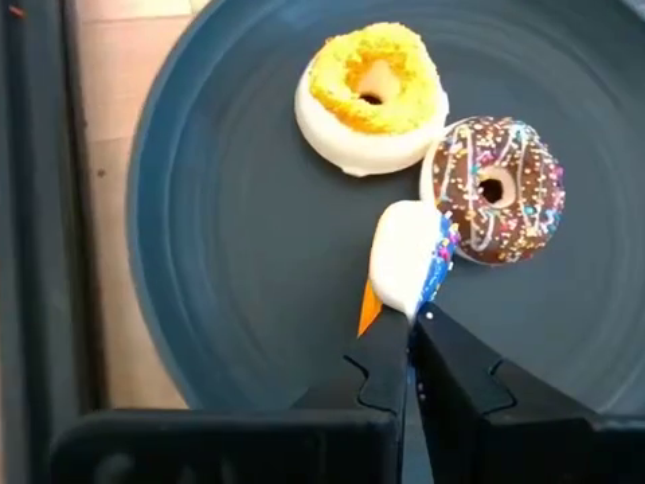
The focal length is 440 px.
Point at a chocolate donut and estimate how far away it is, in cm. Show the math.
Location: (492, 172)
Edges: (452, 125), (537, 249)
Apparent size = √((537 - 452)² + (249 - 125)²) = 150 px
True size ≈ 4.8 cm
Depth = focal length · true size / apparent size = 440 · 4.8 / 150 = 14.1 cm
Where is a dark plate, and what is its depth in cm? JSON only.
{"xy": [621, 315], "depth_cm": 15.0}
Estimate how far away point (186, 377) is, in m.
0.110
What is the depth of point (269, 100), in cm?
14.1
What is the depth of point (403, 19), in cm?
15.7
